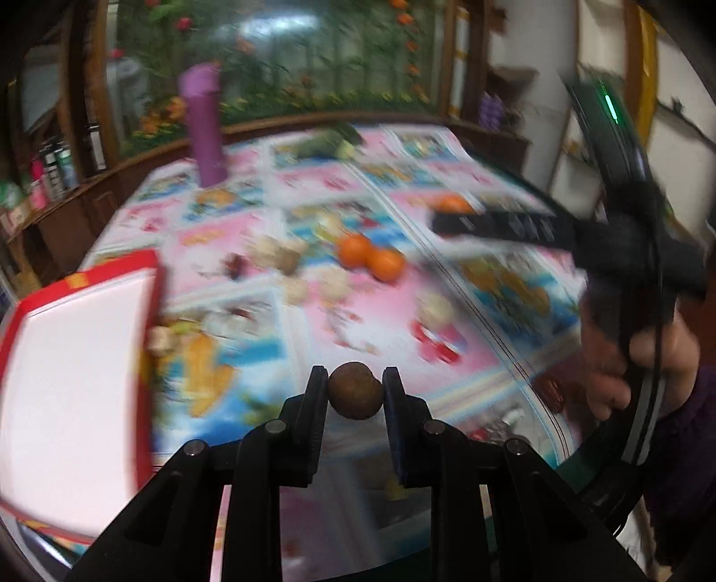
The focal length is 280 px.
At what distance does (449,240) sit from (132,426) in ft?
1.10

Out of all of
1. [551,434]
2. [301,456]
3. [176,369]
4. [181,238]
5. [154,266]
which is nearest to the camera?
[301,456]

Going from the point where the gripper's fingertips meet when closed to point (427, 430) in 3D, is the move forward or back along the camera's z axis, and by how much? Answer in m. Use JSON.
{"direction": "back", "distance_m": 0.053}

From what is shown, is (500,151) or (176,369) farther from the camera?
(500,151)

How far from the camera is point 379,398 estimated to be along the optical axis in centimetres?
11.5

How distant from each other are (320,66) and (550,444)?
1.55m

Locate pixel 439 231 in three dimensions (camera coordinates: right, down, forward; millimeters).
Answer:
(57, -49, 177)

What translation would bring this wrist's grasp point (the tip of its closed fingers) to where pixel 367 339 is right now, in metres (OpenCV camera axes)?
(0.009, -0.009, 0.065)

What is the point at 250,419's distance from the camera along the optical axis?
0.15 meters

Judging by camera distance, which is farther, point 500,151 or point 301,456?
point 500,151

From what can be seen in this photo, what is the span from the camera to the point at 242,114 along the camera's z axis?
40.80 inches

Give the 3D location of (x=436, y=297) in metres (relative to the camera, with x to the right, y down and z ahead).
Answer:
(0.069, -0.005, 0.228)

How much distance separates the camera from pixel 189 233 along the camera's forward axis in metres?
0.30

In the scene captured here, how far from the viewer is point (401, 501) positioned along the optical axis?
0.12 metres

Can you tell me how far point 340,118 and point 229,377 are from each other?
52.80 inches

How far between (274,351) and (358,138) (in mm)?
462

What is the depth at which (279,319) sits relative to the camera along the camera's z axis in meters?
0.21

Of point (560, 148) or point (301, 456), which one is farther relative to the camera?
point (560, 148)

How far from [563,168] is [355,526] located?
156.9cm

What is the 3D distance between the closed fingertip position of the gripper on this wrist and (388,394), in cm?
3.1

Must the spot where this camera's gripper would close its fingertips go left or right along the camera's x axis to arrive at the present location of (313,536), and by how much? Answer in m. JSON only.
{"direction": "left", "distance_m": 0.021}

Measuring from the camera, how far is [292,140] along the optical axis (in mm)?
528

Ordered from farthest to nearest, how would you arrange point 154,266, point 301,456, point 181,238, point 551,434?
point 181,238
point 154,266
point 551,434
point 301,456

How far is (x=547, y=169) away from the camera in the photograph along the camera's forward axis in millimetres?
1220

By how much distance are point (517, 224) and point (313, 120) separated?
1322mm

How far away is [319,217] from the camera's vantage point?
1.041 feet

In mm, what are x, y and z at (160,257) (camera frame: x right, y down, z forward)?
(-232, -55, 267)
